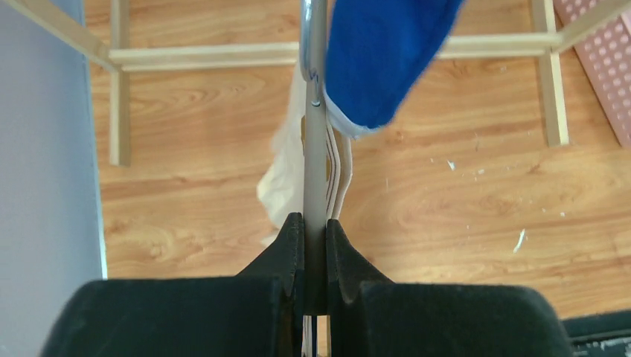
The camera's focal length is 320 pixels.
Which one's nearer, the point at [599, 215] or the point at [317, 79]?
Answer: The point at [317, 79]
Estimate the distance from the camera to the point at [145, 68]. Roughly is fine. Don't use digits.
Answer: Forty-three centimetres
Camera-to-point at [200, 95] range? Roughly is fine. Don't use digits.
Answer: Forty-four centimetres
